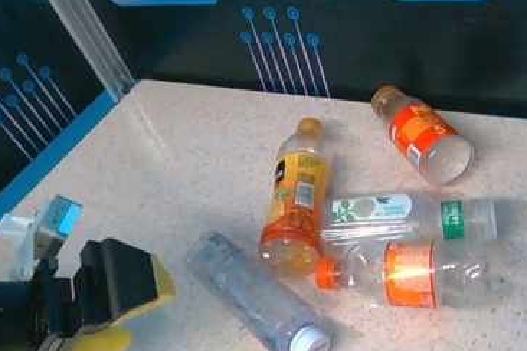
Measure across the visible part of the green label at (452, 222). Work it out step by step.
Real size ≈ 3.3 cm
Opposite edges: (451, 202), (454, 238)
Size in the image = √((454 − 451)² + (238 − 202)²) = 36 px
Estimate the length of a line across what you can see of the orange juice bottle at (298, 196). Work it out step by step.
Real size ≈ 5.1 cm
Opposite edges: (274, 194), (323, 199)
Size in the image = √((323 − 274)² + (199 − 194)²) = 49 px
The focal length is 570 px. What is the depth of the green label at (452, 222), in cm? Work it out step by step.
Depth = focal length × real size / size in the image = 570 × 3.3 / 36 = 52.2 cm
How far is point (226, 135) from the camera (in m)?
0.790
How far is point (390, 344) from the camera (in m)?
0.497
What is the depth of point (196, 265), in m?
0.583
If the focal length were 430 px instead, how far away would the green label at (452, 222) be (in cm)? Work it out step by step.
Depth = focal length × real size / size in the image = 430 × 3.3 / 36 = 39.4 cm
